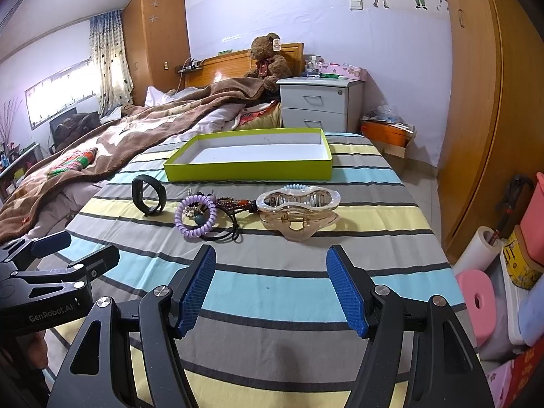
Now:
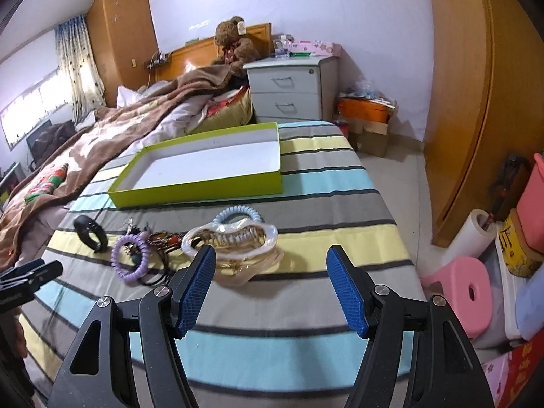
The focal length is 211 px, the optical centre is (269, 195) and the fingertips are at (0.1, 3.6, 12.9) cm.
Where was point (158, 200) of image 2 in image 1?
[215, 177]
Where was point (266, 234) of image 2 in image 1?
[331, 196]
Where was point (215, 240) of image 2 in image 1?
[285, 201]
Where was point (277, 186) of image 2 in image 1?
[326, 174]
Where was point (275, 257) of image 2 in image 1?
[333, 218]
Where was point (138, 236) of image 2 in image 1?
[207, 197]
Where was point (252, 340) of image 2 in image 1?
[319, 281]
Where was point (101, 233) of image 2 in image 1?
[162, 194]
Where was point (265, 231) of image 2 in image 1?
[330, 194]
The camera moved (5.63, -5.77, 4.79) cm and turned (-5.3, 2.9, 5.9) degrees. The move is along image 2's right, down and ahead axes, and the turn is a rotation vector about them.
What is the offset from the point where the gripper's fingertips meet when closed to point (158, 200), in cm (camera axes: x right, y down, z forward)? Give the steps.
In image 1: (215, 177)
Lens distortion: too large to triangulate
Depth ≈ 27.0 cm
Right of the camera ≈ -15.7 cm
Down from the camera ≈ 0.7 cm
Offset = (right, down, depth) - fingertips = (-15.7, 0.7, 27.0) - (0.1, 3.6, 12.9) = (-15.8, -2.9, 14.1) cm
Is that point where the fingertips would close? no
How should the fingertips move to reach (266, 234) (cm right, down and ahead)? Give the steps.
In image 1: (331, 196)
Lens distortion: small
Without the rotation = (331, 196) rotated by (5.3, -2.9, -5.9) degrees = (319, 171)
Shift in y = 171 - 234 = -63 px
Pixels from centre = 171 - 195 = -24 px
Depth = (focal length × move down - pixels from centre × move ahead) / shift = (211 × (-5.77) - (-24) × 4.79) / (-63) = (-1217.47 - (-114.96)) / (-63) = -1102.51 / (-63) = 17.5 cm
Right of the camera = (x - centre x) × depth / focal length = (266 - 269) × 17.5 / 211 = -0.2 cm
Down from the camera = (y - centre y) × depth / focal length = (234 - 195) × 17.5 / 211 = 3.2 cm
Offset = (right, down, depth) - fingertips = (-0.2, 3.2, 17.5) - (0.1, 3.6, 12.9) = (-0.3, -0.4, 4.6) cm
Is that point where the fingertips would close? no
